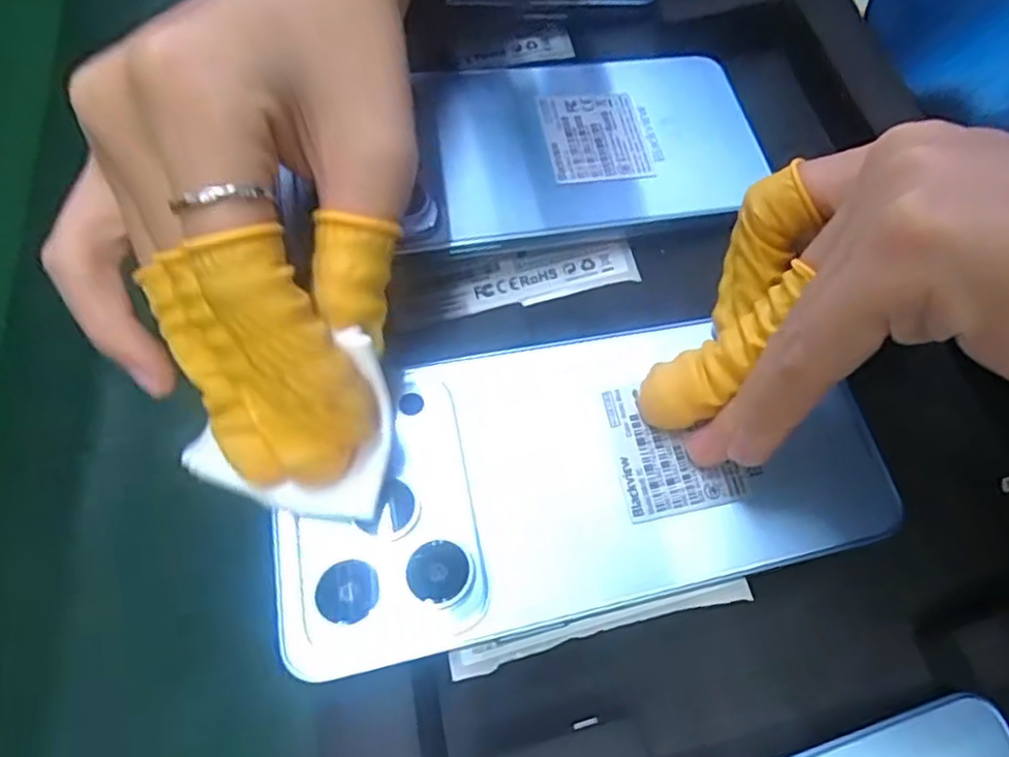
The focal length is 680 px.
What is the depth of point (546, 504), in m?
0.18
